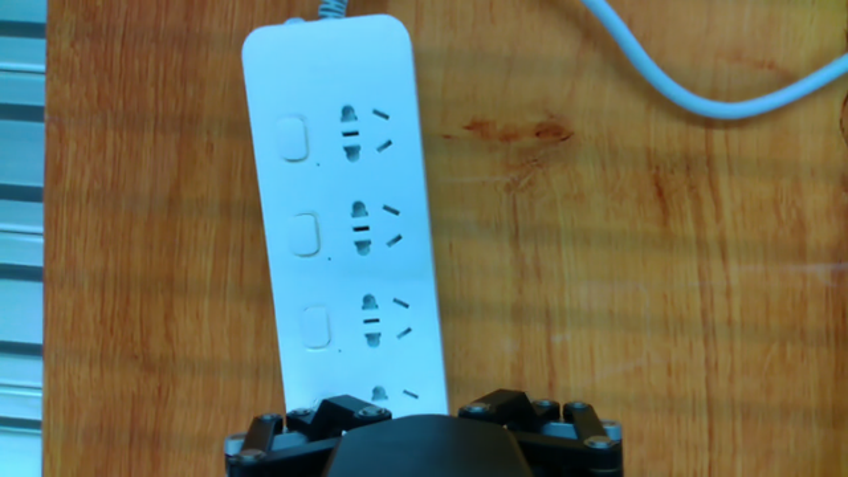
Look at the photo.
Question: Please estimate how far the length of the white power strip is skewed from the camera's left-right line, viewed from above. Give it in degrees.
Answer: 84°.

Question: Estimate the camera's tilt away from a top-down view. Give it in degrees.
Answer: 5°.

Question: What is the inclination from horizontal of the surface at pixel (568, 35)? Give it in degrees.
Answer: 0°.

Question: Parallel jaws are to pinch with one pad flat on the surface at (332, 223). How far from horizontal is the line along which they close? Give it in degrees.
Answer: 90°.

